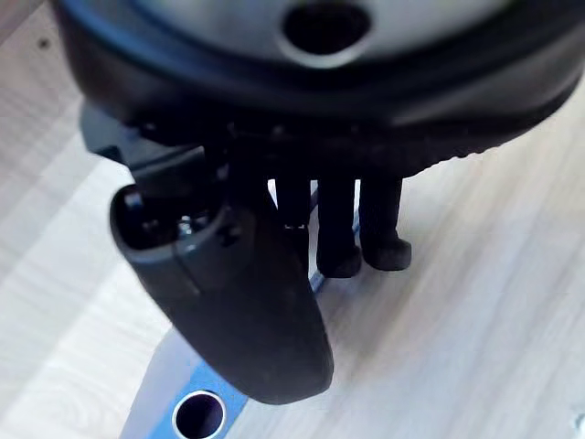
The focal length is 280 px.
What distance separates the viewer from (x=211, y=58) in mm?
41

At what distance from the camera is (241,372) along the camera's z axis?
0.067 meters

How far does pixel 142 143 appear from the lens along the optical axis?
0.051 m

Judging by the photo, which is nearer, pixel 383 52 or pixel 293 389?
pixel 383 52

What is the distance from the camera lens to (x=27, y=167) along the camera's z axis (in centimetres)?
27.6

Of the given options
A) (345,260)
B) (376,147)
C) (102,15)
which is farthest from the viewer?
(345,260)

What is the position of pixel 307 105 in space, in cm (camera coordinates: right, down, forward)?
(0.1, -2.0, 4.6)

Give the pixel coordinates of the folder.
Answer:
(188, 403)

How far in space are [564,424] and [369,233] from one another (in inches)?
3.70

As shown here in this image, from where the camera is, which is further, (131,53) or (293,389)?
(293,389)

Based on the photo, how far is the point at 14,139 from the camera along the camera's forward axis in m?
0.273

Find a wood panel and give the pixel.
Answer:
[493, 302]

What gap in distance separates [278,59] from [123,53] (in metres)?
0.023

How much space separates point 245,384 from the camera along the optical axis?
69mm

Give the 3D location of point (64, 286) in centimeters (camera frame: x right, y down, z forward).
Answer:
(-25.3, 6.6, 29.2)

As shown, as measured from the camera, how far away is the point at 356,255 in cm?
12.3

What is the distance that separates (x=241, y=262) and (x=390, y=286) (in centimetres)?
10.5

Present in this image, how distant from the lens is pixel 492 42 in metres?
0.042

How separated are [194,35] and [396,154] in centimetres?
4.5
